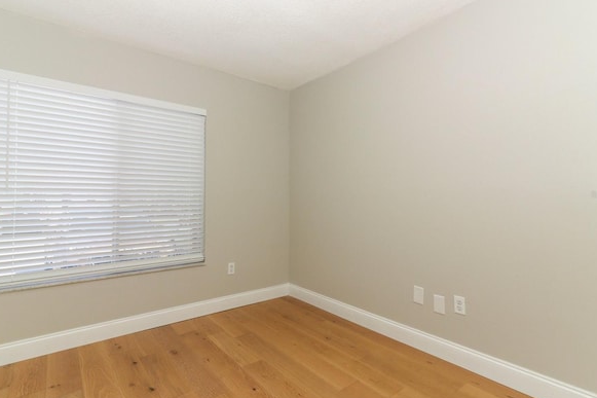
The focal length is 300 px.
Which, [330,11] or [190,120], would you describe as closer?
[330,11]

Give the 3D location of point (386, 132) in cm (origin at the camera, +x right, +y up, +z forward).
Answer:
(77, 58, 255)

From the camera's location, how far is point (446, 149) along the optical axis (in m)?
2.16

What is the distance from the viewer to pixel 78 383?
1.87 metres

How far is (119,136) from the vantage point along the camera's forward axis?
254cm

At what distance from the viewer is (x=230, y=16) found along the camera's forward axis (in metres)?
2.16

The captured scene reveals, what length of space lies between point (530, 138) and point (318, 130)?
1.95 m

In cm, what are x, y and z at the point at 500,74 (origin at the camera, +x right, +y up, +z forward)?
(129, 79, 187)

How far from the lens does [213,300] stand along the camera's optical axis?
3.04 meters

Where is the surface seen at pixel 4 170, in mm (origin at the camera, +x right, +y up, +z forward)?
(-2076, 204, 2084)

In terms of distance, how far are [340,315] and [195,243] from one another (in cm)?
162

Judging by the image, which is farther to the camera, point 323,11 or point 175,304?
point 175,304

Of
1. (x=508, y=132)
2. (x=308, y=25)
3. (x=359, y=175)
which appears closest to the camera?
(x=508, y=132)

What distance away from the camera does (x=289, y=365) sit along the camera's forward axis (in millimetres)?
2078

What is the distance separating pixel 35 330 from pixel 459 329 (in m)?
3.07

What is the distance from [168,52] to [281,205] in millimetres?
1944

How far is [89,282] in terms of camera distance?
2408 millimetres

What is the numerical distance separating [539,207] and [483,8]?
4.40ft

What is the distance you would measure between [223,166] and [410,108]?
6.26 feet

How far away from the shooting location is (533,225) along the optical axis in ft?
5.74

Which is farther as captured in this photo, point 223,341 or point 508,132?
point 223,341

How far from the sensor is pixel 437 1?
1.97 metres

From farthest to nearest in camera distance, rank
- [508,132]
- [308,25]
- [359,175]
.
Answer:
1. [359,175]
2. [308,25]
3. [508,132]
